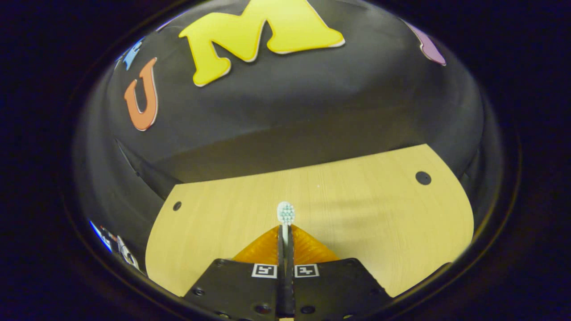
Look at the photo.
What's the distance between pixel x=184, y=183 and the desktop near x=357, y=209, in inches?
~26.0 inches
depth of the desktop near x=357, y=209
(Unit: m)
~0.264 meters
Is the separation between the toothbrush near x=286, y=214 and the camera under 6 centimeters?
nope
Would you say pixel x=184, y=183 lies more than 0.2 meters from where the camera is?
yep
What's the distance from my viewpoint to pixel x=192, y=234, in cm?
~29.8 centimeters
